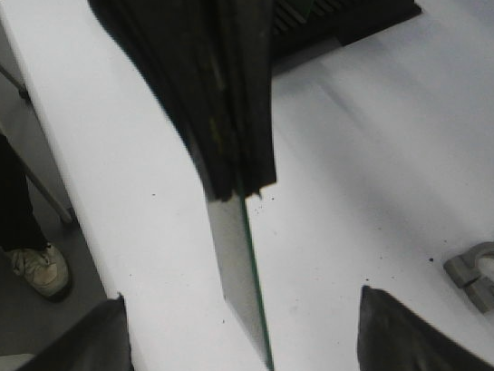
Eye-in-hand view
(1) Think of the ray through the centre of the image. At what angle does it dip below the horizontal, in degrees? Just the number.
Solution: 58
